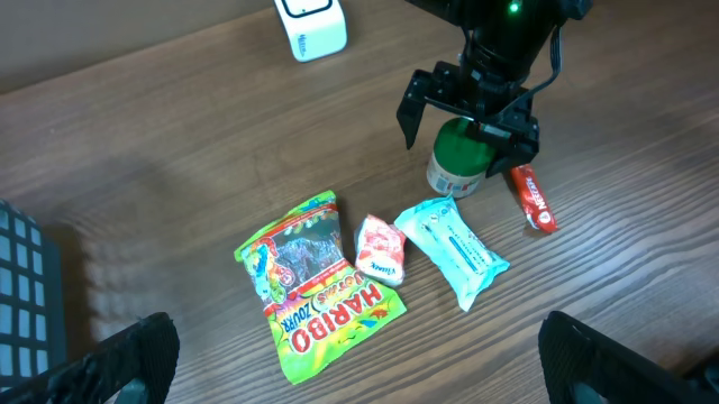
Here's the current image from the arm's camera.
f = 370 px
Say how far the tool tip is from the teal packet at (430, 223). 326 millimetres
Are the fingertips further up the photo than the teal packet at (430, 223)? no
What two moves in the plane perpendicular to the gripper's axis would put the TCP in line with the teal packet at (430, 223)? 79 millimetres to the right; 130 millimetres down
